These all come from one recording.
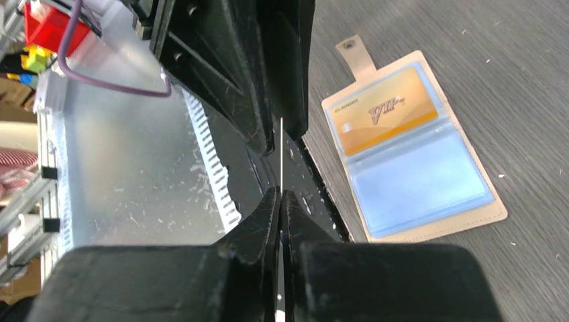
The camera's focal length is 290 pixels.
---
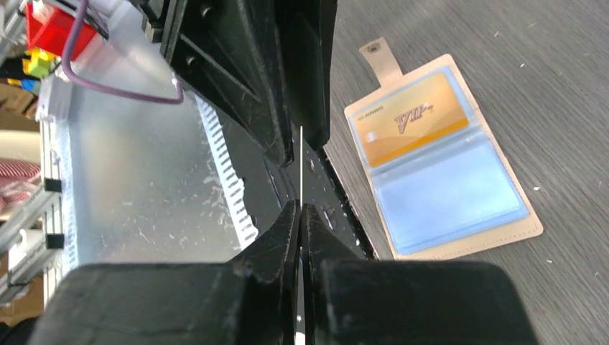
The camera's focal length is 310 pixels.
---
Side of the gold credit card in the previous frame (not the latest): right.
